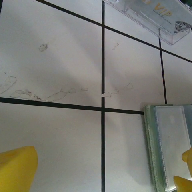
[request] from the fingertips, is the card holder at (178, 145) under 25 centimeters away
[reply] yes
